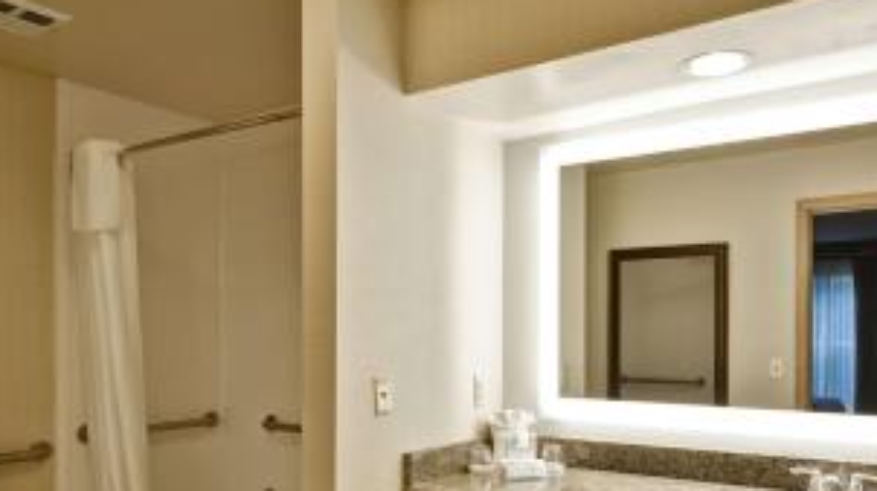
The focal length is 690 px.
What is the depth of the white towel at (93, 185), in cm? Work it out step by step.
Edges: (95, 138), (94, 233)
Actual size ≈ 35.7 cm
Size in pixels = √((95 - 94)² + (233 - 138)²) = 95 px
Depth = focal length × actual size / size in pixels = 690 × 35.7 / 95 = 259.3 cm
